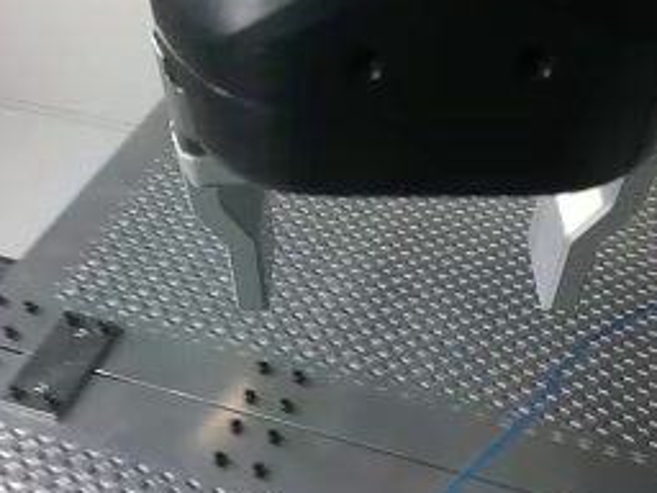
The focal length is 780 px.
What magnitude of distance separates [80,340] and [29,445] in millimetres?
100

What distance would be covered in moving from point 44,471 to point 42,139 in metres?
1.660

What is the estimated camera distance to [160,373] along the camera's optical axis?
2.065 feet

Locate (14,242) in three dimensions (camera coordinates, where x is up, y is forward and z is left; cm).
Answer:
(0.8, 178.8, 71.1)

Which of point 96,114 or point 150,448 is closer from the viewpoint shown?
point 150,448

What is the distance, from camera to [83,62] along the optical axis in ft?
6.485

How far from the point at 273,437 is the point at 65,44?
1.631 metres

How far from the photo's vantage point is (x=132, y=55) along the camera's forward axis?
6.275 feet

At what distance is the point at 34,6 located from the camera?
1.908m

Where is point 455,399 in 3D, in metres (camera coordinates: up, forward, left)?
(-0.122, 0.619, -0.102)

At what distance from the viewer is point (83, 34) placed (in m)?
1.920

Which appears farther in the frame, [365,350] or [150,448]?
[365,350]

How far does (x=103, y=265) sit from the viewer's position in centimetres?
72.0

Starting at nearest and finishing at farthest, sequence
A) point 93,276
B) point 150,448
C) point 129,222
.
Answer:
point 150,448 → point 93,276 → point 129,222

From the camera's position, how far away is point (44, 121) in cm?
212.5

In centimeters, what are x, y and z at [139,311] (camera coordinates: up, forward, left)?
(-5.7, 67.9, 16.3)

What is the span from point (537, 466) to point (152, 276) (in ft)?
1.215

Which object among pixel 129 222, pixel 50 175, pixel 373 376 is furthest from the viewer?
pixel 50 175

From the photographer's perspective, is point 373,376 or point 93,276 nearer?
point 373,376

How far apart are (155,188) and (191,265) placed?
12.6cm

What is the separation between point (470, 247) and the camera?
2.484 feet

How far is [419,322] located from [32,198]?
1.461m

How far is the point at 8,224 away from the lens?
183.0cm
